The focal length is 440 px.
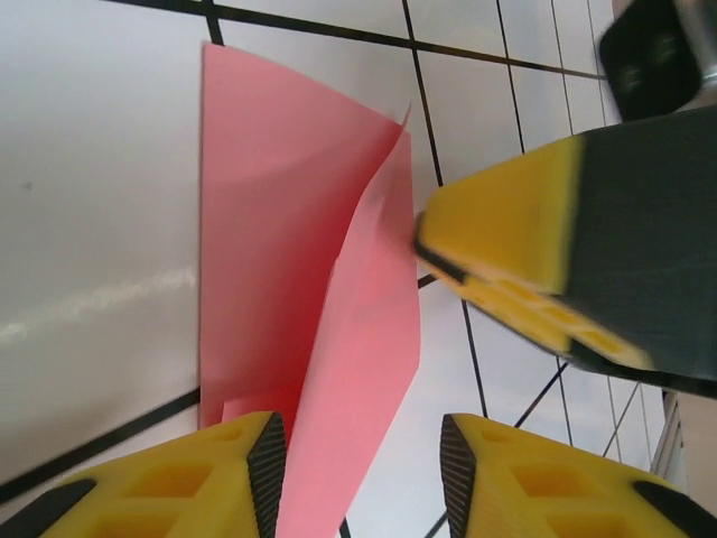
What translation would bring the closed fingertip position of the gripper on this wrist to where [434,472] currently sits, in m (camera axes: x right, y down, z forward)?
(0.032, 0.051, 0.093)

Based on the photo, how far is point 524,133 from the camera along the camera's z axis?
276 mm

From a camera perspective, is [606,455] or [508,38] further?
[606,455]

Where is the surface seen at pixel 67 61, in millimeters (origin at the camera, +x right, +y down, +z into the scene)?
(-64, -47, 97)

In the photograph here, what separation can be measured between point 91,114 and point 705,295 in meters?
0.137

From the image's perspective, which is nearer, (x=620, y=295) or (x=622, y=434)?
(x=620, y=295)

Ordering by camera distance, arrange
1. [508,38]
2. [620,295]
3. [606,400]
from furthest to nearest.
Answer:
[606,400] > [508,38] > [620,295]

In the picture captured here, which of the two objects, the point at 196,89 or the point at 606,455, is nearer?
the point at 196,89

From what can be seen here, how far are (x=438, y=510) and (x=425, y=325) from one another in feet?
0.259

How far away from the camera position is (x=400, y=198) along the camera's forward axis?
0.180m

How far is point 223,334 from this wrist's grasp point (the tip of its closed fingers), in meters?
0.049

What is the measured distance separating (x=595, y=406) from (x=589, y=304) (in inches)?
12.05

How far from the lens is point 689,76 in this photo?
0.137 metres

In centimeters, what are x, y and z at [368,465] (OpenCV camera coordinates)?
(0.4, 6.9, 15.8)

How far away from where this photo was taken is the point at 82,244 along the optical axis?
97mm

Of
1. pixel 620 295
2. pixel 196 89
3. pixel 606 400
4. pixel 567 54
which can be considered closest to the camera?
pixel 620 295

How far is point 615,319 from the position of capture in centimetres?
9.0

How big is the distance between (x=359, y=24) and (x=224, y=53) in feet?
0.218

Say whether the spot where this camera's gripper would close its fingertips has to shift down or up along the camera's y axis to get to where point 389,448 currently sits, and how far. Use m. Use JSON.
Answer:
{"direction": "down", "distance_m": 0.033}

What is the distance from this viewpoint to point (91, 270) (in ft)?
0.322

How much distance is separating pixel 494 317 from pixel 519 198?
0.226ft

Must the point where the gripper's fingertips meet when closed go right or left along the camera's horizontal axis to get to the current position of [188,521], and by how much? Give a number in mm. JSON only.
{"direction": "left", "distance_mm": 23}

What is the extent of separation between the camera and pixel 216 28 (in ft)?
0.407

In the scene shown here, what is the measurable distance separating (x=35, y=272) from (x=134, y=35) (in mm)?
62

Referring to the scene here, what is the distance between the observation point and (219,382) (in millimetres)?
119

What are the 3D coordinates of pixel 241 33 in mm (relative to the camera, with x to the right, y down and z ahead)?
(-34, -70, 130)

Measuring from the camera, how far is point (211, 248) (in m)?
0.120
